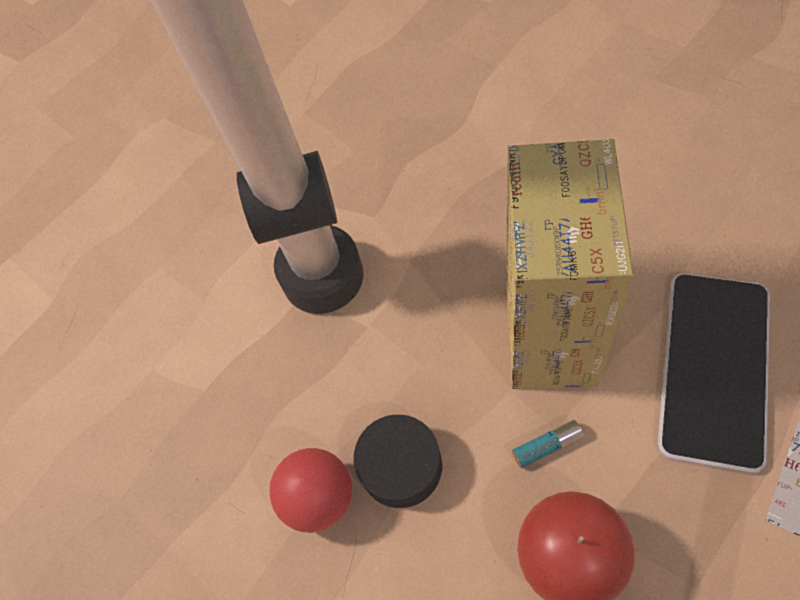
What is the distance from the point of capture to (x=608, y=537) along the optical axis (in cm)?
46.0

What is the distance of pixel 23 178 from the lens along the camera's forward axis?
2.375 ft

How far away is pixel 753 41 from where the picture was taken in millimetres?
694

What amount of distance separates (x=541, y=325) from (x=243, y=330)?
26.2 cm

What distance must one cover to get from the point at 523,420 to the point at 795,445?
0.186 meters

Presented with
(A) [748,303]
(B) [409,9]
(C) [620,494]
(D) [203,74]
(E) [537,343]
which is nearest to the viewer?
(D) [203,74]

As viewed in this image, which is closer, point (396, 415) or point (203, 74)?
point (203, 74)

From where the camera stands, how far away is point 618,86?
0.690 meters

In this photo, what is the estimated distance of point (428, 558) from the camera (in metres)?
0.528

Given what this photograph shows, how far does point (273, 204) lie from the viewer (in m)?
0.502

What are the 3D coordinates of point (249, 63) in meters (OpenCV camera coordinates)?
(-0.076, -0.120, 0.390)

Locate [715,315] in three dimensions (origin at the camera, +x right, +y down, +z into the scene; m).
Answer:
(0.235, 0.012, 0.573)

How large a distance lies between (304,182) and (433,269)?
16.5 centimetres

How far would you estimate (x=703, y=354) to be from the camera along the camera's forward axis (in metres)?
0.561

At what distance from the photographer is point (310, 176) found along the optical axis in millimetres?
506

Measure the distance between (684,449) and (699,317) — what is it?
0.103 meters

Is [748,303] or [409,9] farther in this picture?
[409,9]

